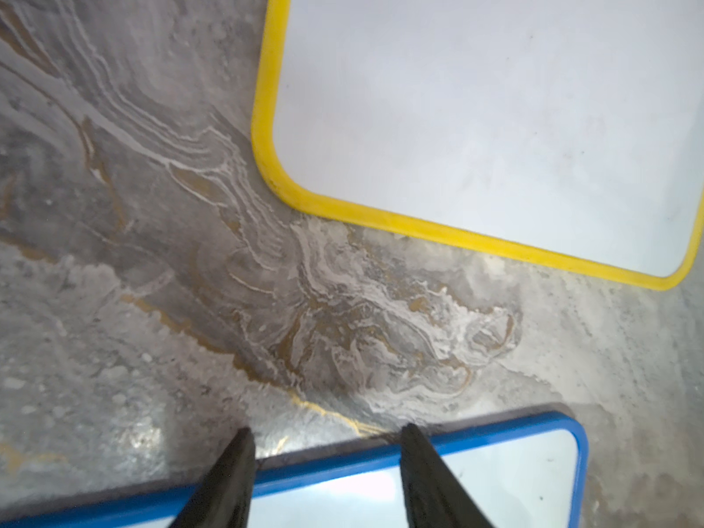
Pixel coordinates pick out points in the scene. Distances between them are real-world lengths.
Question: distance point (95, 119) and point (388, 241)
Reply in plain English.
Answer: Point (388, 241) lies at a distance from point (95, 119) of about 3.4 in.

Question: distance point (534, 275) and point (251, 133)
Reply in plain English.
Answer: Point (251, 133) lies at a distance from point (534, 275) of about 4.7 in.

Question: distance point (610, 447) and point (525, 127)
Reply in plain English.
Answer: Point (525, 127) lies at a distance from point (610, 447) of about 6.2 in.

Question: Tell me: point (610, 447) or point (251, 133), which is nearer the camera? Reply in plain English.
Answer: Point (610, 447) and point (251, 133) differ in depth, and the closer of them is point (251, 133).

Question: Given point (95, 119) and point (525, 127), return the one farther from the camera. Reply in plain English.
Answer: As for point (95, 119) and point (525, 127), the farther away is point (525, 127).

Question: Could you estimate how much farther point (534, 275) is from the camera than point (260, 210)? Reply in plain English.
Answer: Seen from the camera, point (534, 275) lies further off than point (260, 210) by about 1.7 in.

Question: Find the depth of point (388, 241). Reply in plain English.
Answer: In this image, the depth of point (388, 241) is roughly 4.0 in.

